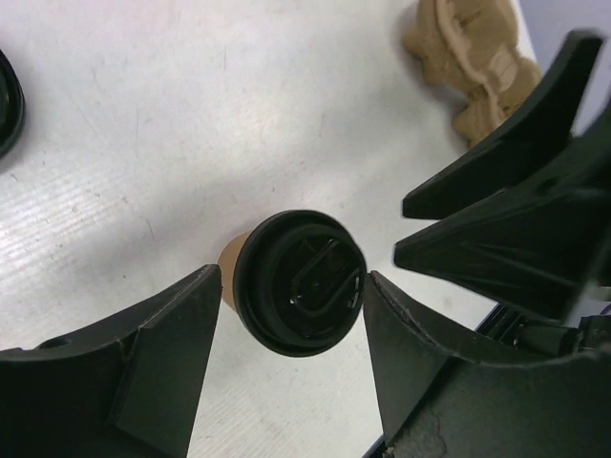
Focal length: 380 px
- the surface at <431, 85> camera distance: 41 cm
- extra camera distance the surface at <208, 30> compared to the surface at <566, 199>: 15 cm
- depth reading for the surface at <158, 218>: 27 cm
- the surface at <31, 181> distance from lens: 23 cm
